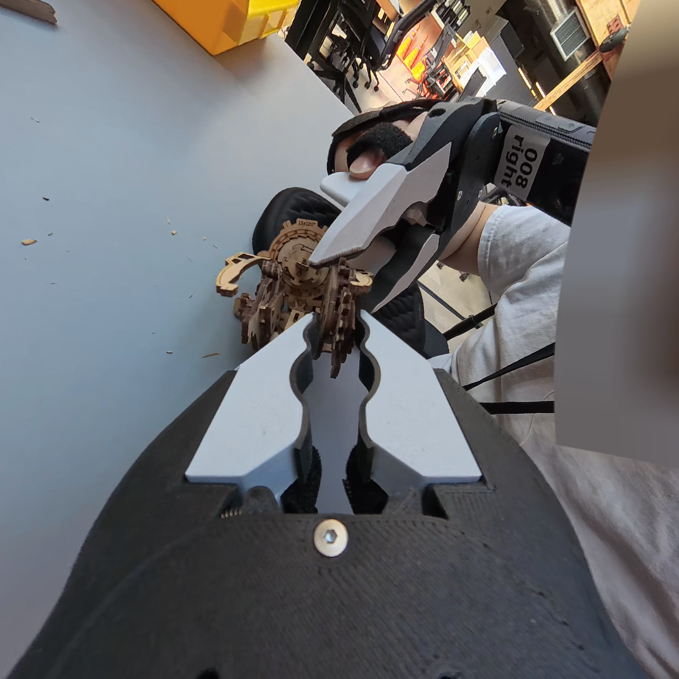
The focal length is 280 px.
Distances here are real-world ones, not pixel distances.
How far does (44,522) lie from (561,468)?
0.30 m

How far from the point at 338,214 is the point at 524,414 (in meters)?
0.25

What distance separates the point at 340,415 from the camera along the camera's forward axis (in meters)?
0.19

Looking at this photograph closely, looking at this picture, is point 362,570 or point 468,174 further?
point 468,174

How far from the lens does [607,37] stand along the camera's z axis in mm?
4264

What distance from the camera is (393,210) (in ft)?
0.48

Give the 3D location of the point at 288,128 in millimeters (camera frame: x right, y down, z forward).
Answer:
(-57, -235, 318)

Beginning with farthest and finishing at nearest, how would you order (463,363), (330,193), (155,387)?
(463,363) → (330,193) → (155,387)

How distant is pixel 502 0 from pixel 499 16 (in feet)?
0.66

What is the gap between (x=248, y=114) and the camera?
0.914ft

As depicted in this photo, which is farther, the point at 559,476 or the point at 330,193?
the point at 559,476

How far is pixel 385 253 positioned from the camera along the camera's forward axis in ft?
0.67

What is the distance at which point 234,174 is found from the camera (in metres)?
0.23

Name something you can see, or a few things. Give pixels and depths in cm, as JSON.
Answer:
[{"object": "grey table", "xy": [92, 184], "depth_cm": 15.2}, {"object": "wooden model", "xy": [294, 290], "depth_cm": 15.2}]

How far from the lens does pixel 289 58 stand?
0.41 m

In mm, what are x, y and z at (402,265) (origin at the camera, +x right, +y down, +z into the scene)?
(43, -50, 194)

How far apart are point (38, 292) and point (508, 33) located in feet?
23.86

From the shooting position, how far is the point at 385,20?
122.3 centimetres
